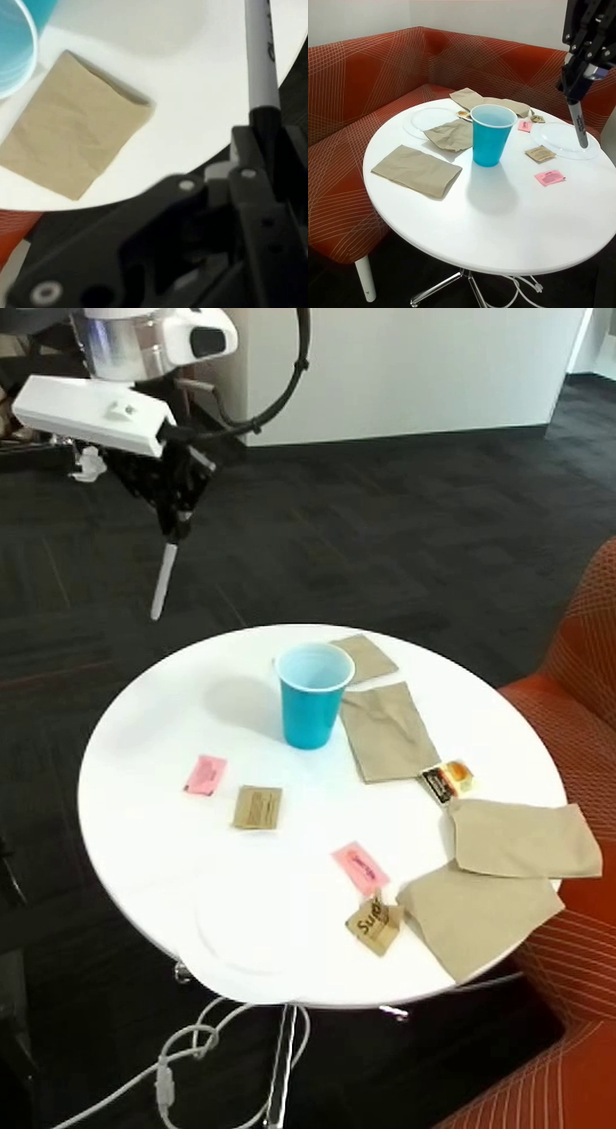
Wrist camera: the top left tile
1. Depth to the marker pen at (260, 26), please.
around 18.4 cm
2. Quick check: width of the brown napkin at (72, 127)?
around 10.7 cm
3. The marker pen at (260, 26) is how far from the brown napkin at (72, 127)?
around 31.5 cm
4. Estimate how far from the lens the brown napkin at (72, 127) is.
around 45.6 cm
